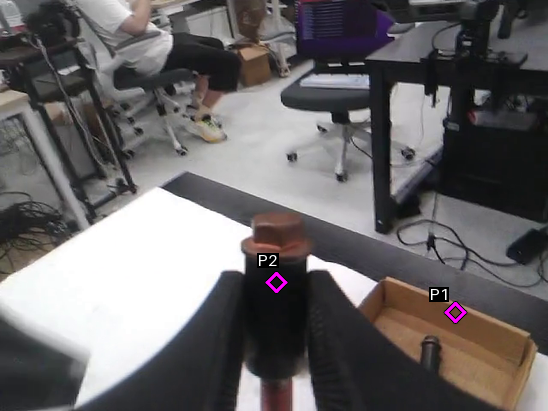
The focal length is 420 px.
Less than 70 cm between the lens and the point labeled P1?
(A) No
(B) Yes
B
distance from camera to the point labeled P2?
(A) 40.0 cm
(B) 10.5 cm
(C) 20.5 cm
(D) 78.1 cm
B
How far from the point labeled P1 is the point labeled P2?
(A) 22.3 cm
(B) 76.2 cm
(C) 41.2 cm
C
